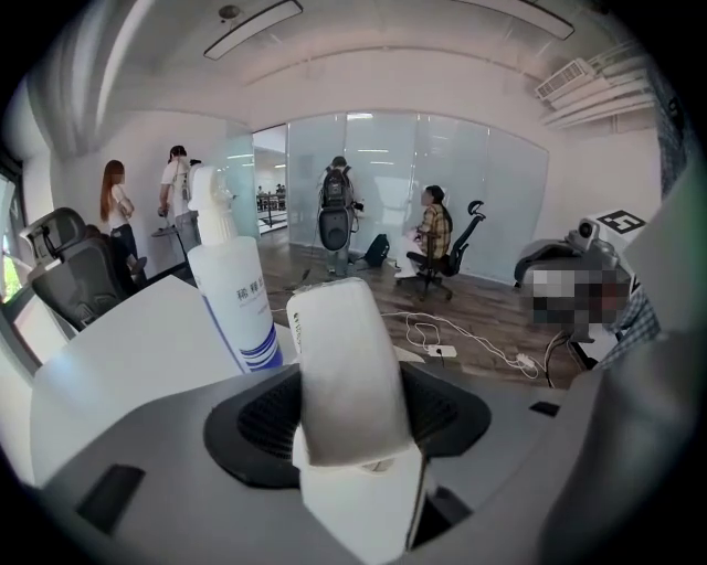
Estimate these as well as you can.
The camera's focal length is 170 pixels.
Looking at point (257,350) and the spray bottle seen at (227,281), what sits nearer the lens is the spray bottle seen at (227,281).
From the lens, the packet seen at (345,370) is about 0.08 m away.
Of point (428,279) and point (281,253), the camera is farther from point (281,253).
